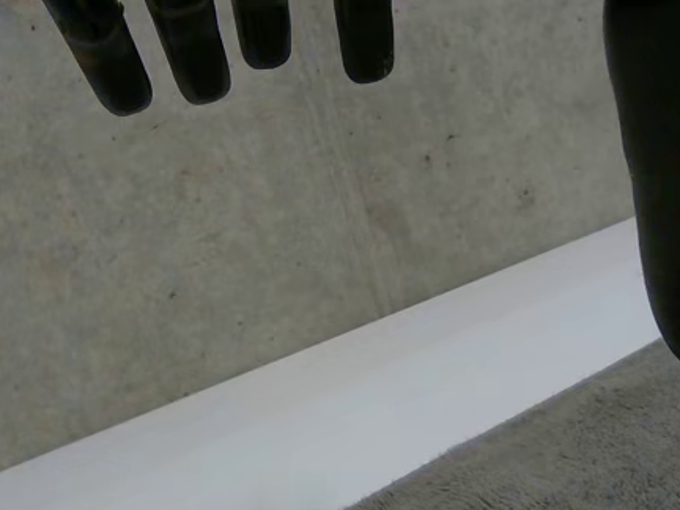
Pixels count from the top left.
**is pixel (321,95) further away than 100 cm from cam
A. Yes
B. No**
B.

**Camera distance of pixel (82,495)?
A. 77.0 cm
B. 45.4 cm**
B.

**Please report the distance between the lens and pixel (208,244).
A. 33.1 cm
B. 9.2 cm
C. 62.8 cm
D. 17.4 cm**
C.

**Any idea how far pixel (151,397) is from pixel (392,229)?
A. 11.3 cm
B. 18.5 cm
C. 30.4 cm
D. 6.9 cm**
C.

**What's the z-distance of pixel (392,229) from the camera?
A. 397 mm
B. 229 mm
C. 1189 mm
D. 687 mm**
D.

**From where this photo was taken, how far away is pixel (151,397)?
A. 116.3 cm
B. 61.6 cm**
B.

